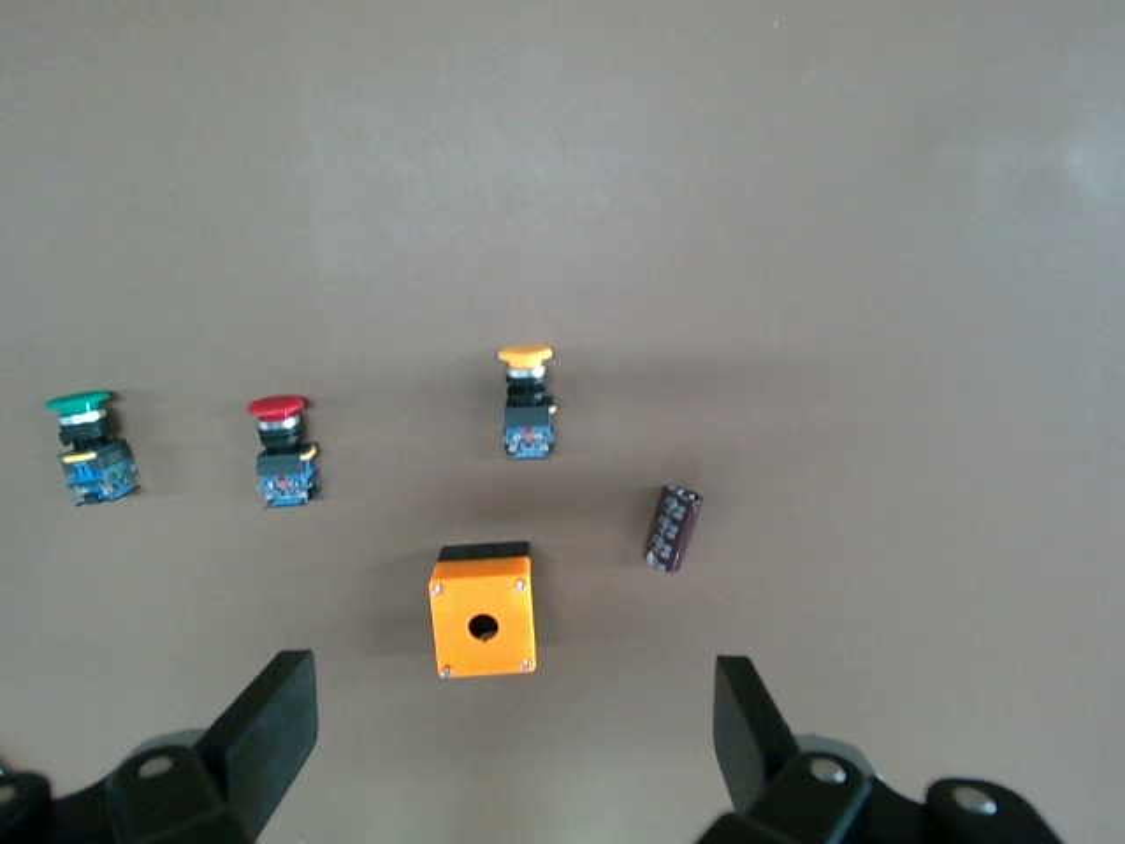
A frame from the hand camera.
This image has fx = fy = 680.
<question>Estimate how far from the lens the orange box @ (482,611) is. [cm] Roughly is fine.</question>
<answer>49 centimetres</answer>
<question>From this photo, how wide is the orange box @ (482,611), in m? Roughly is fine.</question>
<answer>0.07 metres</answer>
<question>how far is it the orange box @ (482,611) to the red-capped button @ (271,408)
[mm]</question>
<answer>207 millimetres</answer>
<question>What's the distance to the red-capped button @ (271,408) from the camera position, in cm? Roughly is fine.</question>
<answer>48 centimetres</answer>
